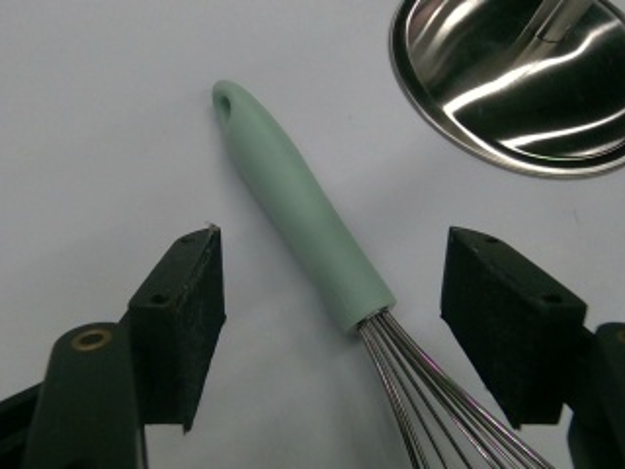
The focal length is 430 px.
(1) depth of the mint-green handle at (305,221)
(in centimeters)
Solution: The depth is 16 centimeters.
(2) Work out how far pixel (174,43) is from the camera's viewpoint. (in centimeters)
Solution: Roughly 22 centimeters.
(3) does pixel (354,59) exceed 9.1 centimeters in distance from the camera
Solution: yes
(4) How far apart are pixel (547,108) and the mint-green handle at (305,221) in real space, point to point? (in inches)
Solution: Roughly 6 inches.
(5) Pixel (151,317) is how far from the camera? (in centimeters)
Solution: Close to 7 centimeters.
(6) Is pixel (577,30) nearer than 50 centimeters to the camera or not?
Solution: yes
